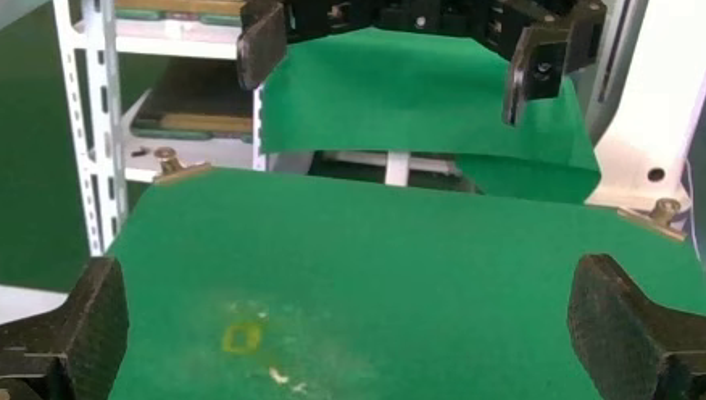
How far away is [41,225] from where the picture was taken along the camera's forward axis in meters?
1.997

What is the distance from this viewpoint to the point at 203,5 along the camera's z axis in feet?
4.975

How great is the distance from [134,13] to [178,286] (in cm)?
105.9

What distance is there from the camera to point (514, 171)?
140.3 cm

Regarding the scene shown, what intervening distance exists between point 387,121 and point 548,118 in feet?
0.976

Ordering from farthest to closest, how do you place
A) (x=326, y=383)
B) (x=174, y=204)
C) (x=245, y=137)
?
(x=245, y=137) > (x=174, y=204) > (x=326, y=383)

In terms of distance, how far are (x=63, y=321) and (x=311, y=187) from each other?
0.674 metres

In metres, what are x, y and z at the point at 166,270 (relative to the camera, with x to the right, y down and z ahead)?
(-0.175, 0.066, 0.644)

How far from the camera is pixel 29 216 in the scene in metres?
2.020

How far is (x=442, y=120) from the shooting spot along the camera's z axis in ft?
4.455

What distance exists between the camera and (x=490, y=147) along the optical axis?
138.4 centimetres

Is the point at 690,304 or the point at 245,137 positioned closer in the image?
the point at 690,304

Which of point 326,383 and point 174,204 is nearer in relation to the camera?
point 326,383

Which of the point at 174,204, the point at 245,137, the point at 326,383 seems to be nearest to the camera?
the point at 326,383

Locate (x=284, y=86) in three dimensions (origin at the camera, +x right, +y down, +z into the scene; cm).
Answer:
(-13.2, -21.3, 132.4)

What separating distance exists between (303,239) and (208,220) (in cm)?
10.2

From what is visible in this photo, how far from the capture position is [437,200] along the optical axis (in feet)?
2.631

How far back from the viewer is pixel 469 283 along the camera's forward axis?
2.221ft

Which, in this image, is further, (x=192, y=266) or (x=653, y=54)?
(x=653, y=54)

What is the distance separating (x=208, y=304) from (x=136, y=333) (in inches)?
2.75

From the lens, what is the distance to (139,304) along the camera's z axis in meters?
0.600

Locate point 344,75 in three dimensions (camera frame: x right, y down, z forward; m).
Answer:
(-0.020, -0.230, 1.313)

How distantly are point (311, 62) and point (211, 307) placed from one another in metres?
0.776
